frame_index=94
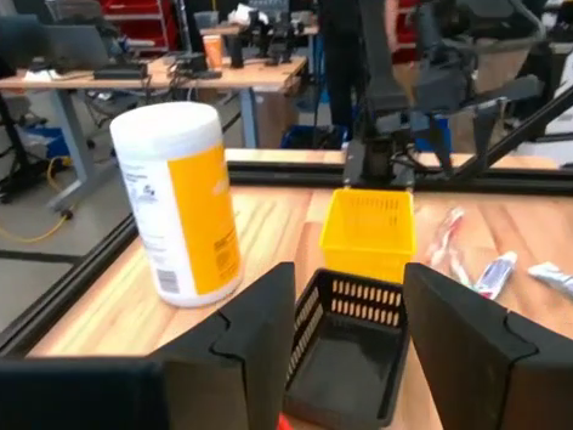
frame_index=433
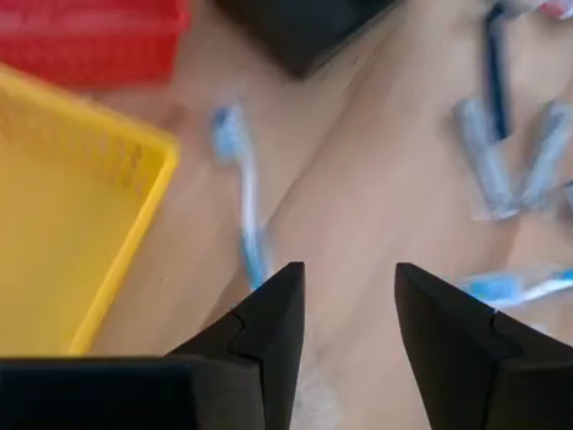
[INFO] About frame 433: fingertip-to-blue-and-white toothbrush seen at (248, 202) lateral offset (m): 0.05 to the left
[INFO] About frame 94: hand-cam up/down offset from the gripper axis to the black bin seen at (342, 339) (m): 0.21 down
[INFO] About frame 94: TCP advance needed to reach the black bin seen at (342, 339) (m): 0.25
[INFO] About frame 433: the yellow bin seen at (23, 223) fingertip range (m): 0.17
